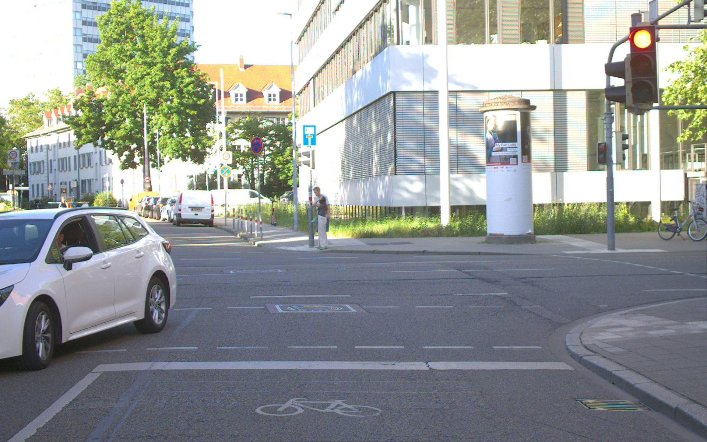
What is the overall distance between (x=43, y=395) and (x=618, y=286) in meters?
12.1

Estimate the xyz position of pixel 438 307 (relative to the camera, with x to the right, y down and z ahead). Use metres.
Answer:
(1.17, 1.21, 16.96)

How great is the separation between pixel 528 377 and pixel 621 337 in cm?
291

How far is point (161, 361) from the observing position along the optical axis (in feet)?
38.2

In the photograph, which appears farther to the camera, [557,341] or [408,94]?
[408,94]

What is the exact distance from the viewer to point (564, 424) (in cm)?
875

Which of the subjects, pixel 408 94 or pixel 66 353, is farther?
pixel 408 94

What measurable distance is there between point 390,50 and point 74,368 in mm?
41439

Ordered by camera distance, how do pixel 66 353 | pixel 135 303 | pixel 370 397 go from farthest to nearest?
1. pixel 135 303
2. pixel 66 353
3. pixel 370 397

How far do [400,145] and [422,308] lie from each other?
31894mm

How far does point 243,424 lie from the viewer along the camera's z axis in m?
8.53

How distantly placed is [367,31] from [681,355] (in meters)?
48.7

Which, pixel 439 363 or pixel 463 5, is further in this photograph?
pixel 463 5

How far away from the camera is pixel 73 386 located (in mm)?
10343

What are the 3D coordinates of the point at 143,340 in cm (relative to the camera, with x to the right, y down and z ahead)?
(-222, 132, 1345)

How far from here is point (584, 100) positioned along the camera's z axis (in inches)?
1881

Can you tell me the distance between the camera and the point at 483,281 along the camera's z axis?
21.4 m

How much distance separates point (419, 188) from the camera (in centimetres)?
4701

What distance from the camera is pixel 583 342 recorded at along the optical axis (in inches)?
520

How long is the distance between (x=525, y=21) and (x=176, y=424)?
1600 inches

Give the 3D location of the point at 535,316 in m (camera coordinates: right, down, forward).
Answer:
(2.34, 1.26, 15.96)

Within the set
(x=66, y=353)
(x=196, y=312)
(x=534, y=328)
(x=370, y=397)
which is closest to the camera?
(x=370, y=397)

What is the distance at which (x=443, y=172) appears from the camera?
4723 centimetres
